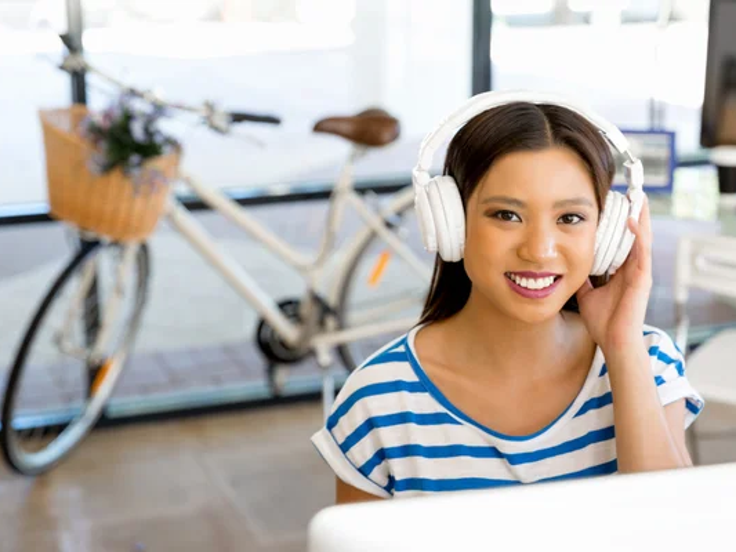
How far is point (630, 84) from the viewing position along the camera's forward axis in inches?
153

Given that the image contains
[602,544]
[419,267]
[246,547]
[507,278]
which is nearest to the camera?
[602,544]

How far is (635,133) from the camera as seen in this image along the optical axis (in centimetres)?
301

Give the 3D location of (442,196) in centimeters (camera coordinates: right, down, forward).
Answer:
(7, -8, 113)

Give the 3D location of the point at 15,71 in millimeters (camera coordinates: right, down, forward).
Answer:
(-1016, -591, 3274)

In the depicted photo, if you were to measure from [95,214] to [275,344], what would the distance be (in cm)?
70

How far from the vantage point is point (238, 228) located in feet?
11.4

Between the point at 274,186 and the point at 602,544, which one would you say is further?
the point at 274,186

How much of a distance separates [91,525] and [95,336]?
27.0 inches

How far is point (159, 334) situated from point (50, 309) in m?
0.68

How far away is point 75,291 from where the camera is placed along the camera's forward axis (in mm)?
3056

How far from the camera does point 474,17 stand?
3.67m

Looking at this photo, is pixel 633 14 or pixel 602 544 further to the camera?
pixel 633 14

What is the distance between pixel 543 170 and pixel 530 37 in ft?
9.10

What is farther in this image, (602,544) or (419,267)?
(419,267)

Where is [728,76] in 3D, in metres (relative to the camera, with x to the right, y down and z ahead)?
(0.97, -0.54, 3.04)

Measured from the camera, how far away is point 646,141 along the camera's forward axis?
302 centimetres

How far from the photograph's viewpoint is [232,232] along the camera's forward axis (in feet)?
11.6

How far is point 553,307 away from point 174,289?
8.79 ft

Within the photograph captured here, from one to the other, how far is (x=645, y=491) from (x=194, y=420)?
3.11m

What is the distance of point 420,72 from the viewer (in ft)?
12.1

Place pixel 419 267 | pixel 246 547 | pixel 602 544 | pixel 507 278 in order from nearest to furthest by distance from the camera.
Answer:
pixel 602 544 → pixel 507 278 → pixel 246 547 → pixel 419 267

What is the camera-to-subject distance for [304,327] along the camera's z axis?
3.17 metres
